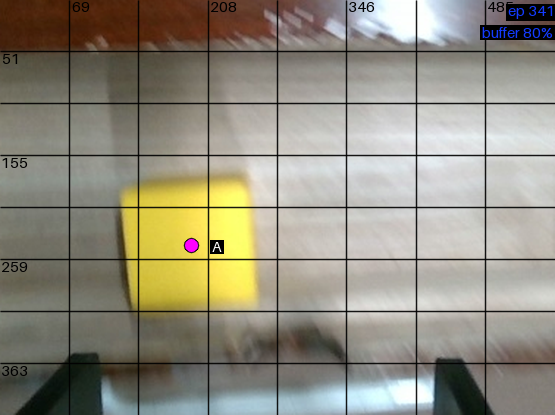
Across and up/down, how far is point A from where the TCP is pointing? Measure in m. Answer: 0.039 m left and 0.016 m up, roughly.
